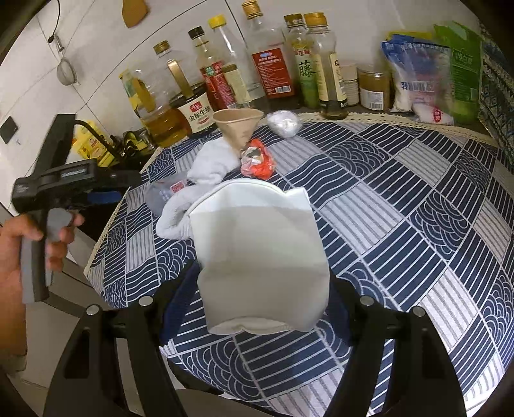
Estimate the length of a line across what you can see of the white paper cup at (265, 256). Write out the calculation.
Real size ≈ 6.6 cm
Opposite edges: (200, 272), (322, 243)
Apparent size = √((322 − 200)² + (272 − 243)²) = 125 px
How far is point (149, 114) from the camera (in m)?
0.402
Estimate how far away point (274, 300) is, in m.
0.085
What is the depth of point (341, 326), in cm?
6.9
